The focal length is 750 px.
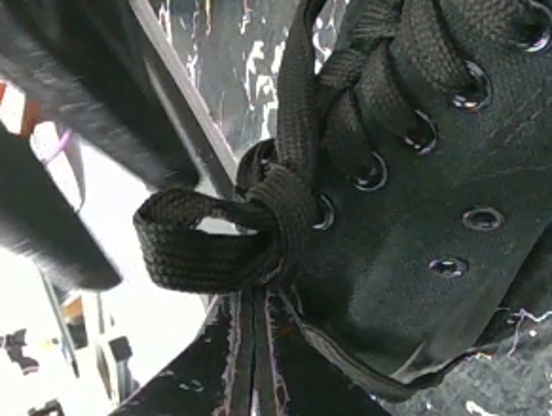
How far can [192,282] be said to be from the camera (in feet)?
0.426

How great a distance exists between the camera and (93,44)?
0.441ft

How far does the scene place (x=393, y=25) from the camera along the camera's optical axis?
0.134 meters

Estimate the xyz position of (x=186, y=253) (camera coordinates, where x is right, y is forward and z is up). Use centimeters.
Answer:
(-1.5, 12.7, -0.8)

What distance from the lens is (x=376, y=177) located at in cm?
15.2

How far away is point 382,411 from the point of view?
0.281 feet

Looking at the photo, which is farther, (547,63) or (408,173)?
(408,173)

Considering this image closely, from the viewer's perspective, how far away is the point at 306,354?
10.2 cm

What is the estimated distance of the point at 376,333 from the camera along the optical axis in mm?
194

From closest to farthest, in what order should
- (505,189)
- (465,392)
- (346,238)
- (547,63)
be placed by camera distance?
(547,63), (505,189), (346,238), (465,392)

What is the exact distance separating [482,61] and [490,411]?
0.504ft

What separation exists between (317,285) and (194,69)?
9.63 inches

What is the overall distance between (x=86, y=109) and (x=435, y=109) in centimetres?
6.3

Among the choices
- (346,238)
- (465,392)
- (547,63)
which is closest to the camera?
(547,63)

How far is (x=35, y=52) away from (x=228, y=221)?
4.5cm

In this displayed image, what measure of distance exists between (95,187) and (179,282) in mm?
675

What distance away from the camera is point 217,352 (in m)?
0.104

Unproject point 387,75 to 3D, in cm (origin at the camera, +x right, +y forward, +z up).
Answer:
(2.0, 13.4, 2.4)

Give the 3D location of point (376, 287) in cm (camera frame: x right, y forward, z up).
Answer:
(2.4, 17.6, -1.9)

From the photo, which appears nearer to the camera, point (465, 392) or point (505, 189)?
point (505, 189)

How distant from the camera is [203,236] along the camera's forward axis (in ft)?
0.420

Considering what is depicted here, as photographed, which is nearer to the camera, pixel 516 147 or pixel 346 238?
pixel 516 147
